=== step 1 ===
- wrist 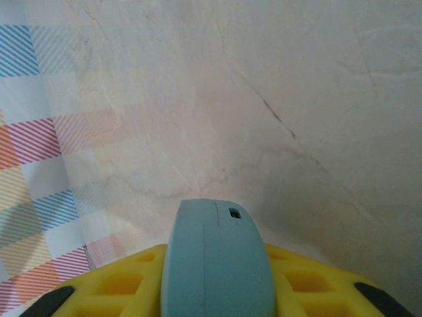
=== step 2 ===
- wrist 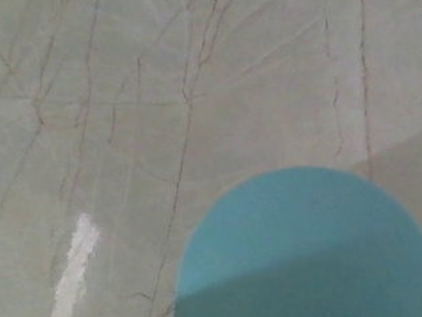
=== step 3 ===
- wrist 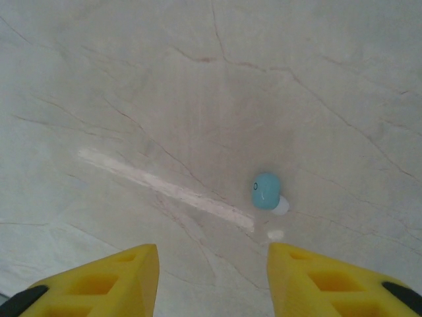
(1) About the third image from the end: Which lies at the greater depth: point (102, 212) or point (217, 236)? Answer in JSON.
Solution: {"result": "point (102, 212)"}
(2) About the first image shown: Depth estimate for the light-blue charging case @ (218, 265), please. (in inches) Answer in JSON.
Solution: {"result_in": 2.5}
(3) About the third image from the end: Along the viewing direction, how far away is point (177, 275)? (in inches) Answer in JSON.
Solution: {"result_in": 2.4}
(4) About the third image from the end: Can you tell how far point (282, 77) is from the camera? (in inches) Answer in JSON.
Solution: {"result_in": 3.3}
